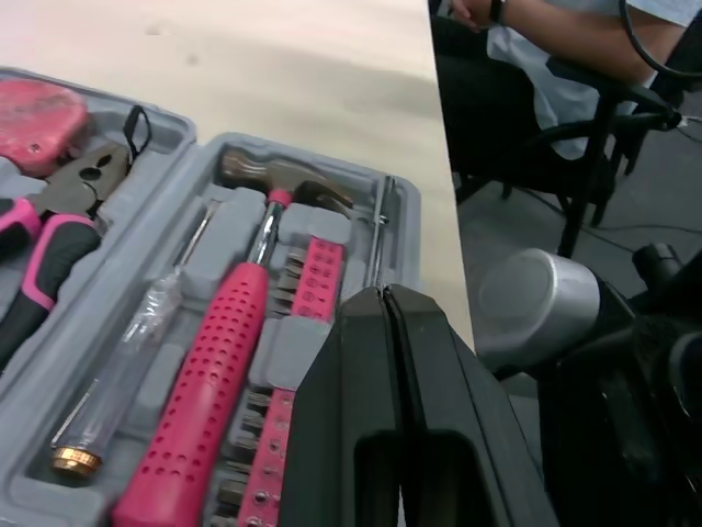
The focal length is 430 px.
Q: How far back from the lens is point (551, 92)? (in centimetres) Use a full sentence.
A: From the viewpoint of this photo, point (551, 92) is 82.6 centimetres away.
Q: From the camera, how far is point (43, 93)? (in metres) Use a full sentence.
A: The z-distance from the camera to point (43, 93) is 0.219 metres.
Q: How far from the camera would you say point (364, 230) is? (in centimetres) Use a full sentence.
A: From the lens, point (364, 230) is about 22.3 centimetres away.
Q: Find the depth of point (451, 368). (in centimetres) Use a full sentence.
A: In this image, the depth of point (451, 368) is roughly 6.5 centimetres.
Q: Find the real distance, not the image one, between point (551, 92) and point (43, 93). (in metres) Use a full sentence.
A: From point (551, 92) to point (43, 93) it is 0.857 metres.
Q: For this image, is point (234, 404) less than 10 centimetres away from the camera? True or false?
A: false
